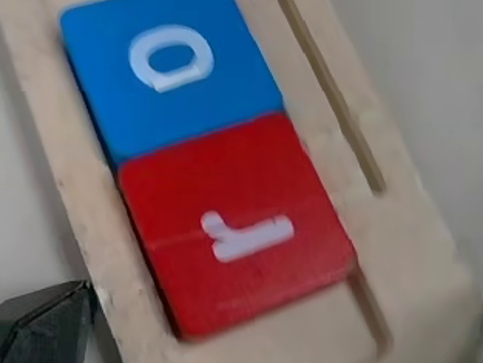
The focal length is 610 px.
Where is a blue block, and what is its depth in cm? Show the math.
Position in the image: (170, 67)
Edge pixels: (82, 90), (250, 34)
Apparent size = √((250 − 82)² + (90 − 34)²) = 177 px
Real size ≈ 3.1 cm
Depth = focal length × real size ÷ apparent size = 610 × 3.1 ÷ 177 = 10.7 cm
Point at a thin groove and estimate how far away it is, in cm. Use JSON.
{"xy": [344, 118], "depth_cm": 11.4}
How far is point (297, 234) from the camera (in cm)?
9.7
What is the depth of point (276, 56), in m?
0.116
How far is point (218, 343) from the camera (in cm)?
9.8
